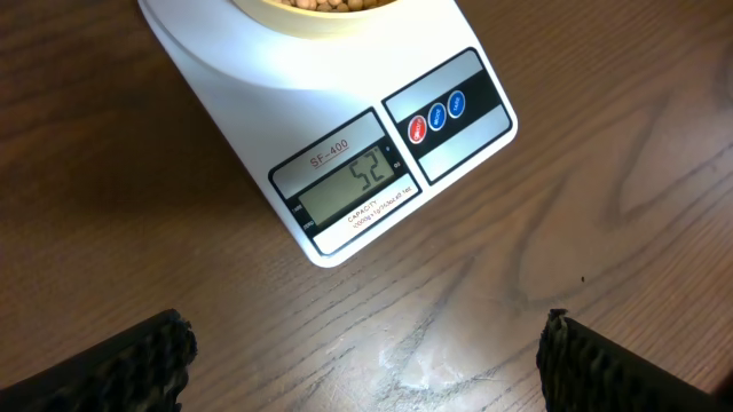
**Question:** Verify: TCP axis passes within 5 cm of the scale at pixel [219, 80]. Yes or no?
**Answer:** No

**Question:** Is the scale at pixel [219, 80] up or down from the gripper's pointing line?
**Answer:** up

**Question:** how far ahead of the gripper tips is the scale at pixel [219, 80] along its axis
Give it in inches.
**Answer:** 4.5

